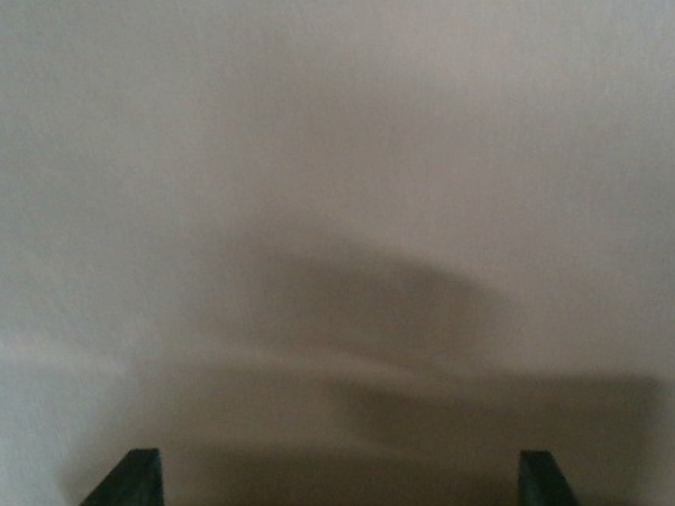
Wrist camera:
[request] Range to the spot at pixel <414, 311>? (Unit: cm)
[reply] 19.0 cm.
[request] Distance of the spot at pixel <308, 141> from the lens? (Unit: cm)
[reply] 16.9 cm.
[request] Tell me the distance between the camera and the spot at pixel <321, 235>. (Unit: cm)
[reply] 18.1 cm.
